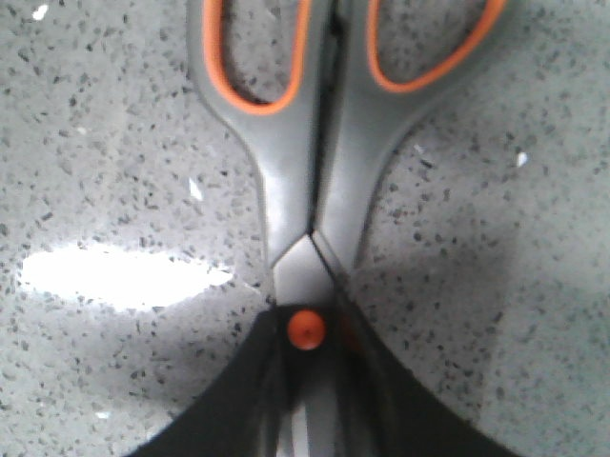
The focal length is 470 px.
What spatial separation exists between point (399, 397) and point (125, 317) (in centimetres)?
7.9

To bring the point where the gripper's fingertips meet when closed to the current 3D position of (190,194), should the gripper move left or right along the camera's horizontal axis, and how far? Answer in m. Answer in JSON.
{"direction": "left", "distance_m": 0.032}

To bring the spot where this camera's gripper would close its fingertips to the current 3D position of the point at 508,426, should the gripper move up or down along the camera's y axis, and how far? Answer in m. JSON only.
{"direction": "down", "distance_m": 0.026}

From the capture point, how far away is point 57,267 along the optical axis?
12.2 cm

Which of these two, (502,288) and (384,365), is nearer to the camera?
(384,365)

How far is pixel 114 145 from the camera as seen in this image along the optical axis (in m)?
0.120

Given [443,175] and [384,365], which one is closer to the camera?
[384,365]

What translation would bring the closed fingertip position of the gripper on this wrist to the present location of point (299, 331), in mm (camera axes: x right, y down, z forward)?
(-4, -6, -10)

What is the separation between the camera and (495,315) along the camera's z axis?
5.10 inches

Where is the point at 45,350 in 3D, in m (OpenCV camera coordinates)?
(-0.068, 0.035, 0.124)

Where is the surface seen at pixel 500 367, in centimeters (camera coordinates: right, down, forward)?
(5.5, 4.1, 13.1)

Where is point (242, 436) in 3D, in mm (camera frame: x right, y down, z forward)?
(-8, 31, 67)

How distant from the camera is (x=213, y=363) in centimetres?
12.6

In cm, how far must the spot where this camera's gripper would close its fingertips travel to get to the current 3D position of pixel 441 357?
3.8

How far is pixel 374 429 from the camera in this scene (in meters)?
0.067

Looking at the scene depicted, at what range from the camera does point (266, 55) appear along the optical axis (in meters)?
0.116

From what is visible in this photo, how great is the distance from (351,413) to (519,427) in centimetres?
6.8

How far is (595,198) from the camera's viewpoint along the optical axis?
0.127m

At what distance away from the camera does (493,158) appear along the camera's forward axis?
0.413 ft

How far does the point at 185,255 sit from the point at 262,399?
0.052m

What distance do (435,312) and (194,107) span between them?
0.084 metres

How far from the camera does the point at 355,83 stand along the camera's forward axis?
0.103 metres

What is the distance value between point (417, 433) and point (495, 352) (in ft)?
0.247

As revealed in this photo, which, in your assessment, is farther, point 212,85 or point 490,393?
point 490,393
